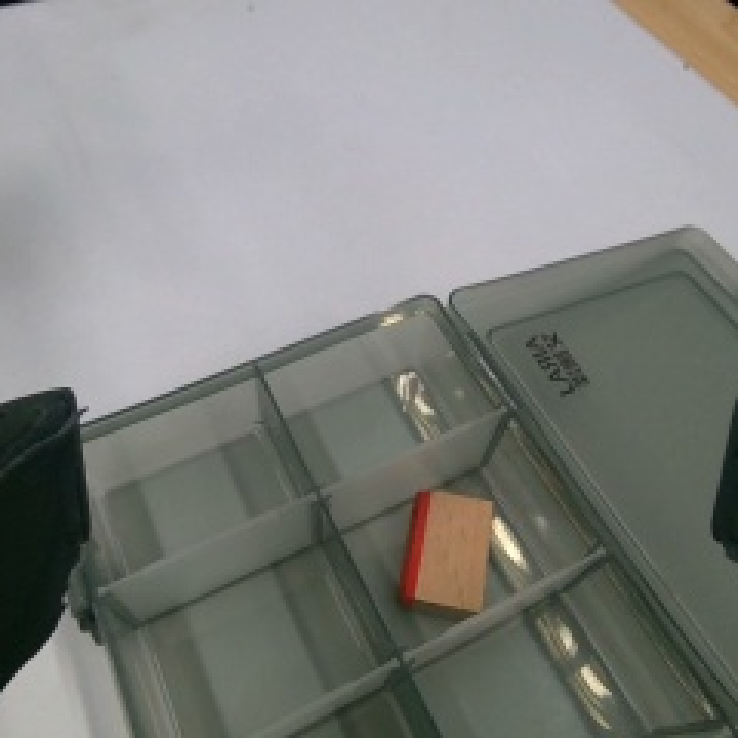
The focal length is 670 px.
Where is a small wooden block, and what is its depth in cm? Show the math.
Position in the image: (447, 551)
Endpoints: (437, 614), (459, 493)
Span in the image = √((459 - 437)² + (614 - 493)²) = 123 px
Physical span ≈ 3.7 cm
Depth = focal length × physical span / span in the image = 670 × 3.7 / 123 = 20.2 cm
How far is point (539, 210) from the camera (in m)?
0.305
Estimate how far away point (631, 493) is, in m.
0.226
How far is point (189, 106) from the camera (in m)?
0.337
